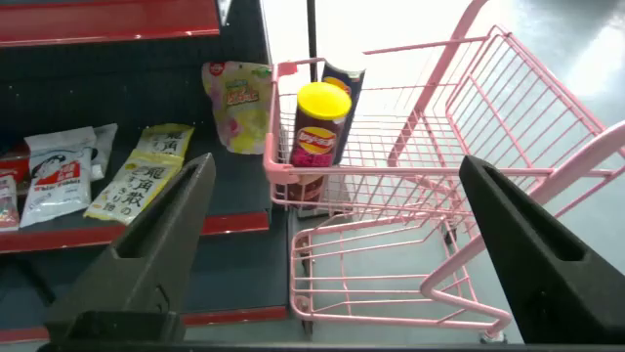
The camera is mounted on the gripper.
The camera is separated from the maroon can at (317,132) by 40.4 centimetres.
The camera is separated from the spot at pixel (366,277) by 108.0 centimetres.
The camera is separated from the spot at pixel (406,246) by 116.0 centimetres.
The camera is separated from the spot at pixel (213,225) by 66.5 centimetres.
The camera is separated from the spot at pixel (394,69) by 203.4 centimetres.
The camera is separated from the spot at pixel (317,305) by 102.1 centimetres.
